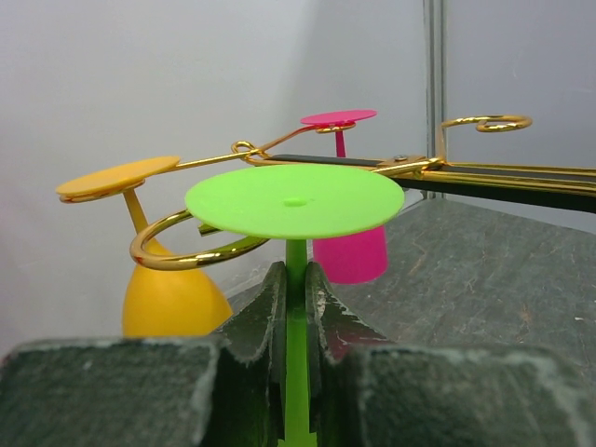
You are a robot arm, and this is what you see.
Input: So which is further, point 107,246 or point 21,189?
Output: point 107,246
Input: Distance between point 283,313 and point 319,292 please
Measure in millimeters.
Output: 12
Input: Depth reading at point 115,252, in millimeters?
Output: 485
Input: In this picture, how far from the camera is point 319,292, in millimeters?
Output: 108
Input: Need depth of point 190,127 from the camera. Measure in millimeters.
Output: 501
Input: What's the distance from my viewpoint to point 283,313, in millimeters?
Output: 104
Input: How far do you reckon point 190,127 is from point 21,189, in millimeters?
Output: 211
